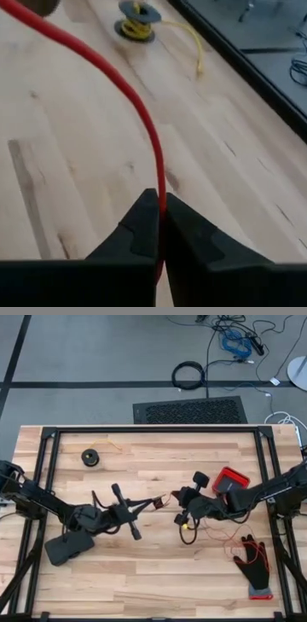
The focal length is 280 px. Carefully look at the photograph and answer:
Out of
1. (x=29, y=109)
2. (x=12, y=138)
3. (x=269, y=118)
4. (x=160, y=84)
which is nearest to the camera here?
(x=12, y=138)

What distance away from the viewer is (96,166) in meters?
0.26

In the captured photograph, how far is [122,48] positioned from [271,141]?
0.24m

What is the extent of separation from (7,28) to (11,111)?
154 millimetres

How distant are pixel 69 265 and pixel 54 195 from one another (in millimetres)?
207

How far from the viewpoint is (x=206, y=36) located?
496mm

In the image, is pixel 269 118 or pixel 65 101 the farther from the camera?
pixel 269 118

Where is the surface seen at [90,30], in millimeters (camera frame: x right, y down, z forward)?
(-95, -183, 404)

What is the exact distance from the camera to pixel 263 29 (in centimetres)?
277.9

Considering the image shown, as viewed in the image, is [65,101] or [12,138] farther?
[65,101]

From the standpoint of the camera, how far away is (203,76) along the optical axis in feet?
1.38

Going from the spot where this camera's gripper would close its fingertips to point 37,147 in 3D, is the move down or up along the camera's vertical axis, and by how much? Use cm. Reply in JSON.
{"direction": "up", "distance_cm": 2.4}

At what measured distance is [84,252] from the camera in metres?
0.21

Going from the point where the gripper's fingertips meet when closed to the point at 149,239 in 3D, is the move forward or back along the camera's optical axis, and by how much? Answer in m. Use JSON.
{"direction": "back", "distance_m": 0.042}

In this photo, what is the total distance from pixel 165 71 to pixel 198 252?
361 millimetres

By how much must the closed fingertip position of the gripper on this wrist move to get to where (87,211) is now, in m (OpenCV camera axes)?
(-0.058, 0.030, 0.118)

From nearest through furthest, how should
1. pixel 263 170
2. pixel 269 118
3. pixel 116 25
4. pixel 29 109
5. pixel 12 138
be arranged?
pixel 12 138 < pixel 29 109 < pixel 263 170 < pixel 269 118 < pixel 116 25

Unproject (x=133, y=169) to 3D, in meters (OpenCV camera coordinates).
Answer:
(-0.020, 0.015, 0.270)

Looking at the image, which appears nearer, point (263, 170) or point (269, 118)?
point (263, 170)

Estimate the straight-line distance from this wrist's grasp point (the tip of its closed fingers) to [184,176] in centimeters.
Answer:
17.8

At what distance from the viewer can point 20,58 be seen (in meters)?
0.32

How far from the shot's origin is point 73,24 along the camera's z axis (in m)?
0.40

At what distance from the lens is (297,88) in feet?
7.24

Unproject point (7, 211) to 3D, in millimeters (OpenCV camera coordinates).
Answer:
(-114, 45, 206)

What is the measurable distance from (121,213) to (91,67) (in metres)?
0.20

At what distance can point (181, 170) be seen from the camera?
0.29 metres

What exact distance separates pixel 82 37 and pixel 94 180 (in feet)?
0.78
